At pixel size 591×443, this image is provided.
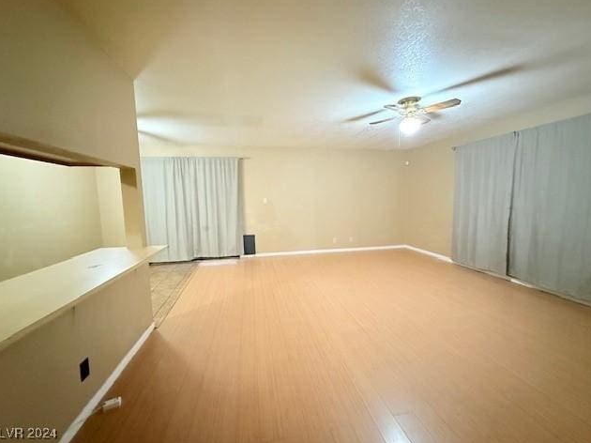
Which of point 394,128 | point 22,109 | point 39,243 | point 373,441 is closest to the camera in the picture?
point 22,109

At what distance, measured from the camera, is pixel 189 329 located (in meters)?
2.43

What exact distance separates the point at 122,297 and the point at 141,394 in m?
0.73

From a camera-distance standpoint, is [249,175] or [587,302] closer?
[587,302]

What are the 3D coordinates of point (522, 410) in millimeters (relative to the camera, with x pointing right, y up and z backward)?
(1379, -1149, -1422)

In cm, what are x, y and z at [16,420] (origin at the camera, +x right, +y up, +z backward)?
(-122, -87, -103)

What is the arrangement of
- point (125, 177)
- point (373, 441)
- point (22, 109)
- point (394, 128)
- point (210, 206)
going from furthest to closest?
point (210, 206)
point (394, 128)
point (125, 177)
point (373, 441)
point (22, 109)

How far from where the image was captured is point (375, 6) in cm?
129

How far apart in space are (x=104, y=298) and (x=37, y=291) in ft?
1.73

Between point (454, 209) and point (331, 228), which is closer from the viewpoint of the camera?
point (454, 209)

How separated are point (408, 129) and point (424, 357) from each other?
7.54 feet

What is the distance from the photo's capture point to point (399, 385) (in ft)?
5.39

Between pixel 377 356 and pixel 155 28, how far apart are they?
9.28 ft

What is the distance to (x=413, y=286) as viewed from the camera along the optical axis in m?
3.40

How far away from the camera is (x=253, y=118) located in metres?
3.13

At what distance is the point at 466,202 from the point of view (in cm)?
402

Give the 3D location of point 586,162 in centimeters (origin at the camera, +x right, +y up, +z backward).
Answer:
(323, 65, -258)

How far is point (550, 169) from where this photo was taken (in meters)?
2.88

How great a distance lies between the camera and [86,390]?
57.3 inches

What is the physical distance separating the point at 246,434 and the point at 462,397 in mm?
1385

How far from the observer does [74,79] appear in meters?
1.36

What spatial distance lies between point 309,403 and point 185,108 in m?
3.08
